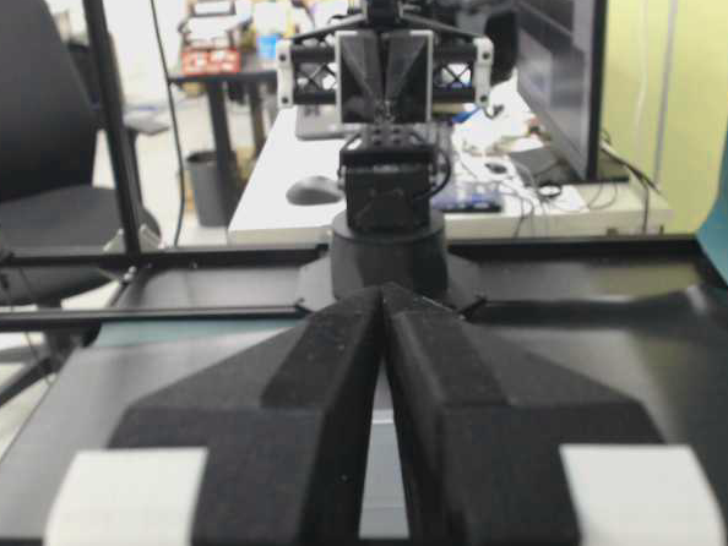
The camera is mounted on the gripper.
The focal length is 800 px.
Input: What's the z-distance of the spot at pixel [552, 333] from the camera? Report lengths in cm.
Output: I'd say 76.2 centimeters.
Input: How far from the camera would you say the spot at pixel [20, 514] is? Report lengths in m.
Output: 0.569 meters.
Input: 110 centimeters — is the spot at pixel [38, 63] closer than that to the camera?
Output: No
